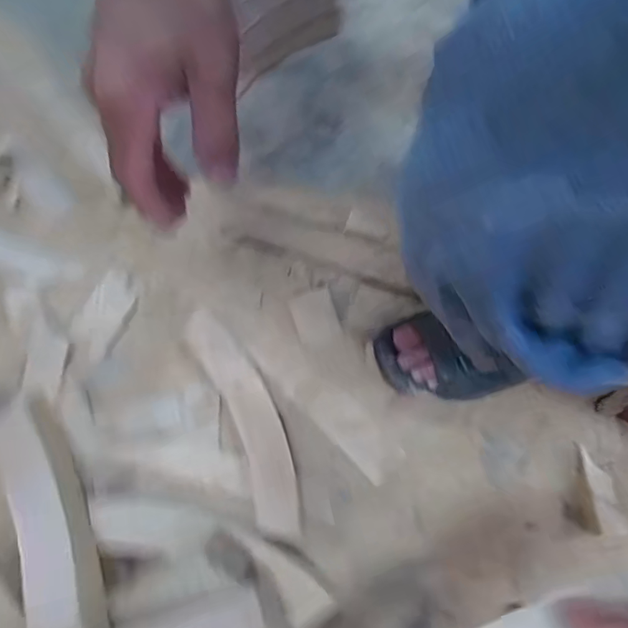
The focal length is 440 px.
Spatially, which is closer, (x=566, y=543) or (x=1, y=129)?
(x=566, y=543)

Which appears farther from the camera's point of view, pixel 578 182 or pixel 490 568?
pixel 490 568

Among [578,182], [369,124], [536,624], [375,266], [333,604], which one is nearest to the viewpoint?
[578,182]

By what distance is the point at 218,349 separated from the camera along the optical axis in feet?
1.72

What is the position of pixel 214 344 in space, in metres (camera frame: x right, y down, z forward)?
(-0.120, 0.036, 0.527)

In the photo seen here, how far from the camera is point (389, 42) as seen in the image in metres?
0.65

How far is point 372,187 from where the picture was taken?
59.5 centimetres

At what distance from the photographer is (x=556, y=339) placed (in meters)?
0.15

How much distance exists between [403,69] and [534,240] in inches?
23.96

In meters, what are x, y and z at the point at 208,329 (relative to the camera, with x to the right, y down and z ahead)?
(-0.128, 0.019, 0.533)

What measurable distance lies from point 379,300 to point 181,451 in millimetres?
288

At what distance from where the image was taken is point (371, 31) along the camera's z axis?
670 mm

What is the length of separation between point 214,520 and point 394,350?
0.876ft

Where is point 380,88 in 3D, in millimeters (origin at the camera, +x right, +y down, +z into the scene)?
(96, -324, 633)

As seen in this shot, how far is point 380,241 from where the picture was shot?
562mm

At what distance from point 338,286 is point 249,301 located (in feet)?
0.37

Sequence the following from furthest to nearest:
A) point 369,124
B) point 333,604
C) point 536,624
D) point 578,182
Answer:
1. point 369,124
2. point 333,604
3. point 536,624
4. point 578,182

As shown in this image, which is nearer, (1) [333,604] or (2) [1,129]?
(1) [333,604]

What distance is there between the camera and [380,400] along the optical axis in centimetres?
51.8

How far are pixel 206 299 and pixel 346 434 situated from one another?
0.23 metres

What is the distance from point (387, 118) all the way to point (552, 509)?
1.748 ft

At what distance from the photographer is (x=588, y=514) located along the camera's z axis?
49.4cm

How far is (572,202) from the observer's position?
12.2cm
